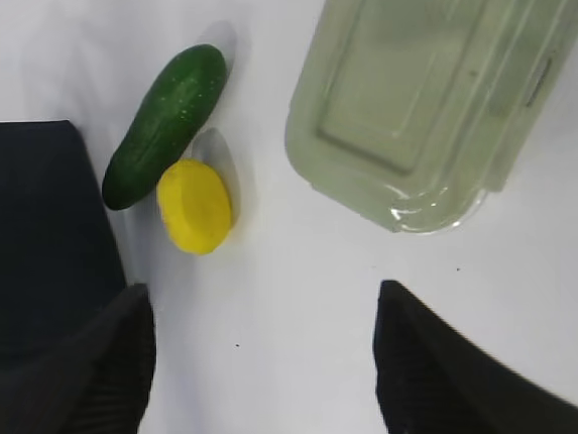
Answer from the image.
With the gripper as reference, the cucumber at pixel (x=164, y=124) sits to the left.
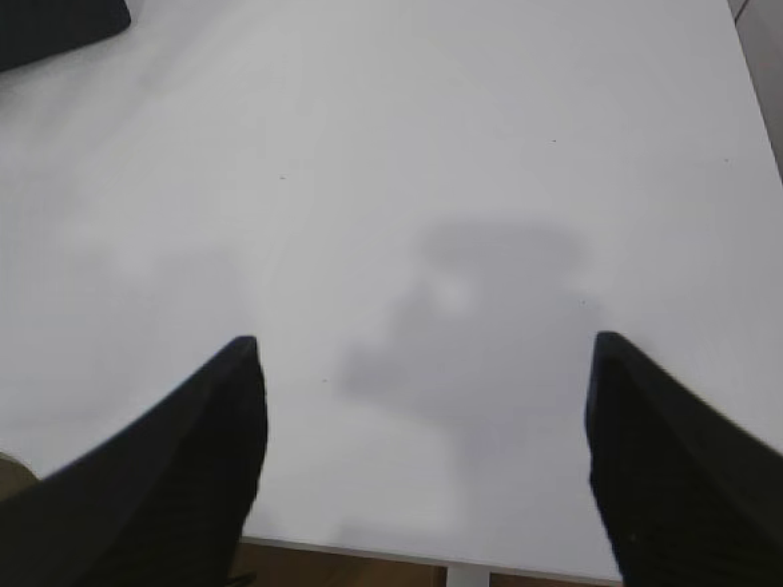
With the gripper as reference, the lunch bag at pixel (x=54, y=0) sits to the left.
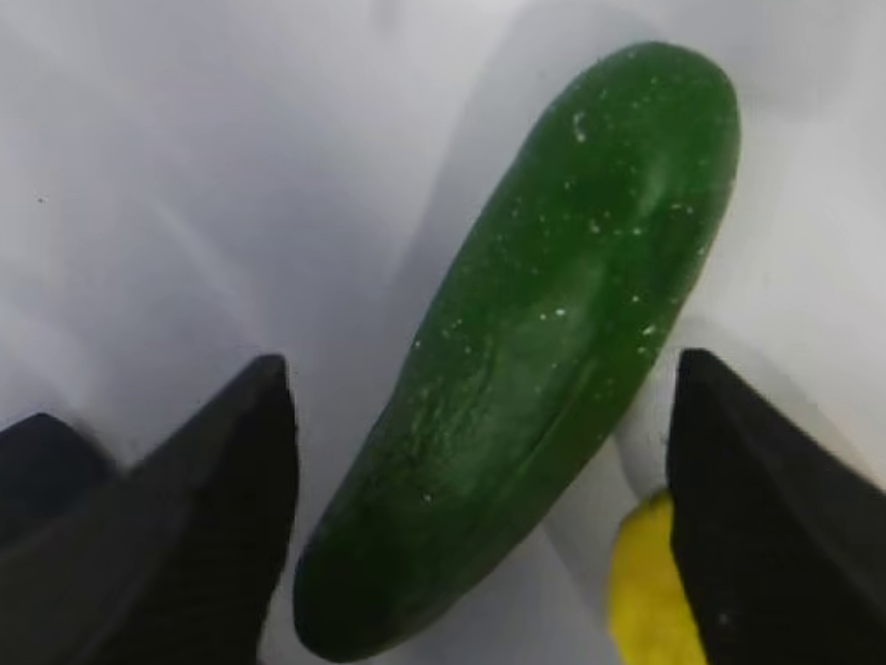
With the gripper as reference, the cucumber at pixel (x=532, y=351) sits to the right.
